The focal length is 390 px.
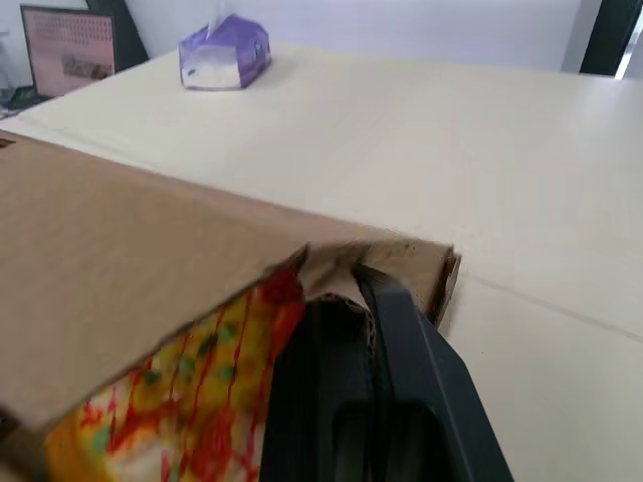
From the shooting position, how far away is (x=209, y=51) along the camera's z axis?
53.3 centimetres

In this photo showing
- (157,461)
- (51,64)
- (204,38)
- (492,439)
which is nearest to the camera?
(492,439)

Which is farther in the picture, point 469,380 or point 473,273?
point 473,273

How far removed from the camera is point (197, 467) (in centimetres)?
17.7

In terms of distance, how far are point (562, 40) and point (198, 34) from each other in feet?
1.975

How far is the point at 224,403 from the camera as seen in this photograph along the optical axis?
199 millimetres

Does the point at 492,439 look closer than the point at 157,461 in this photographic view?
Yes

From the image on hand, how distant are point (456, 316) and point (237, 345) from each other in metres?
0.135

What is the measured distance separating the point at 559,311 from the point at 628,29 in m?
0.603

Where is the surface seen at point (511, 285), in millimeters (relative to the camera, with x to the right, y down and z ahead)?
(129, 30, 261)

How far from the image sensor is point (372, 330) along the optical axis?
0.217 feet

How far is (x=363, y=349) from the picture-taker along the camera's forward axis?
0.208 feet

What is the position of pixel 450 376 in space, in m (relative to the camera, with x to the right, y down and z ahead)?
(0.021, 0.022, 0.063)

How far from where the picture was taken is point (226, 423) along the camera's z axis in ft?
0.626

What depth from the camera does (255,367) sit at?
0.685ft

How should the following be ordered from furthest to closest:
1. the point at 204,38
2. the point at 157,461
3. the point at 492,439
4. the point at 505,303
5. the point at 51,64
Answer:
the point at 51,64 → the point at 204,38 → the point at 505,303 → the point at 157,461 → the point at 492,439

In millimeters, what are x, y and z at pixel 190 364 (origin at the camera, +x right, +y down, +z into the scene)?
(-70, 66, 211)

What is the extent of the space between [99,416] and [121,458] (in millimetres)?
26

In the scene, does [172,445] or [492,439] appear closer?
[492,439]

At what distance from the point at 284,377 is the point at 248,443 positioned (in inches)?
5.49

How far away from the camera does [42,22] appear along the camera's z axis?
87.7cm

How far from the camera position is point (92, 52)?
0.876m
